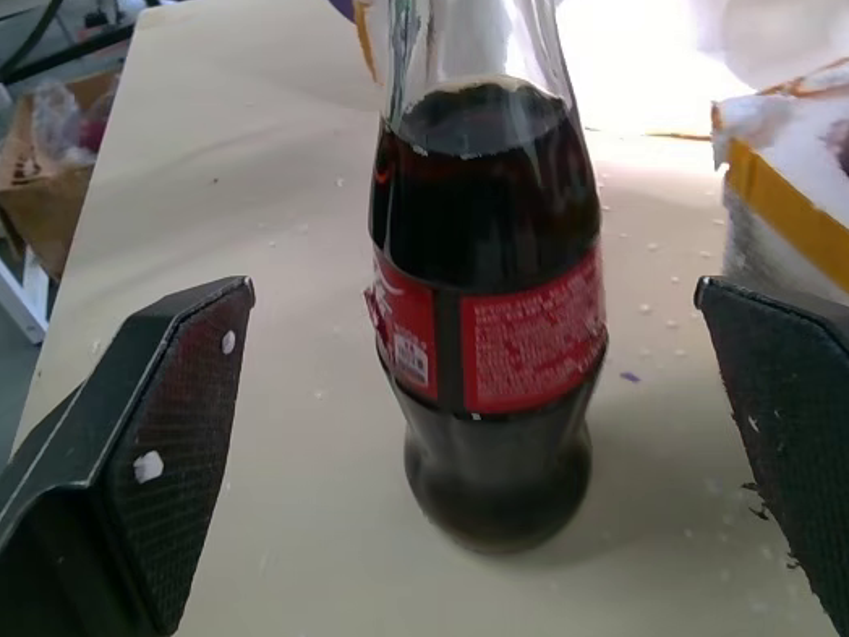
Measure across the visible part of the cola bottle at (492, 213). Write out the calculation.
Real size: about 4.8 cm
Endpoints: (370, 213), (598, 213)
Size in the image = 598 - 370 = 228 px
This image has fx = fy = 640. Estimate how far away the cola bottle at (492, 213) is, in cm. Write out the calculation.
Depth = focal length * real size / size in the image = 640 * 4.8 / 228 = 13.5 cm
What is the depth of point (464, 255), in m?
0.12
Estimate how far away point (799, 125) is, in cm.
16.4
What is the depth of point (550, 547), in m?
0.19
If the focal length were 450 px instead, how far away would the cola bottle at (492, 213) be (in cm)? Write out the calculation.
Depth = focal length * real size / size in the image = 450 * 4.8 / 228 = 9.5 cm
